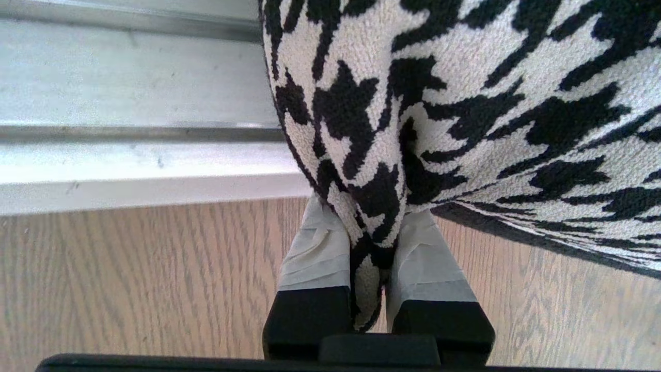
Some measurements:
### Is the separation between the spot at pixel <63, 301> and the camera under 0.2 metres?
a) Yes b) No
b

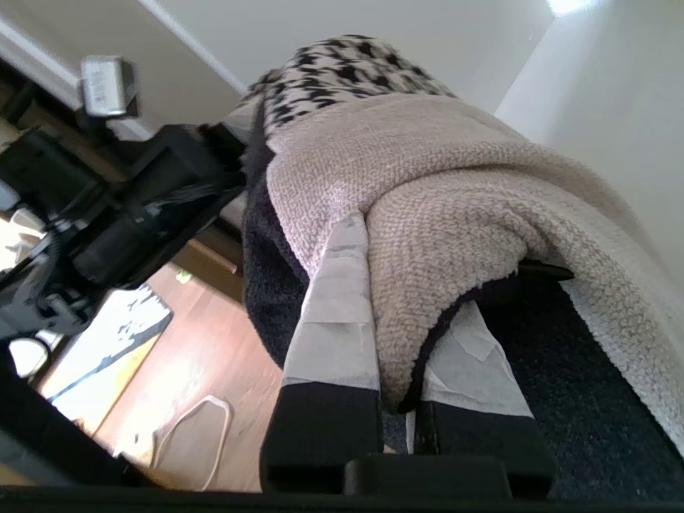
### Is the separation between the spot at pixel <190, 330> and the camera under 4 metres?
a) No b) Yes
b

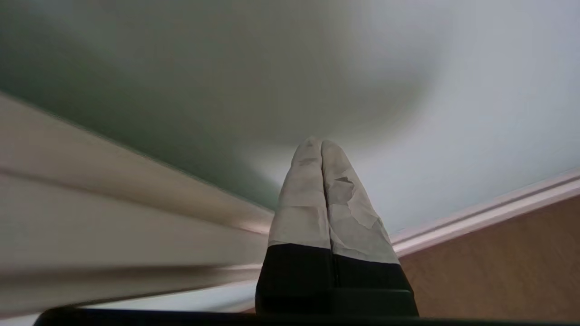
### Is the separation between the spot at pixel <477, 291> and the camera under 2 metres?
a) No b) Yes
b

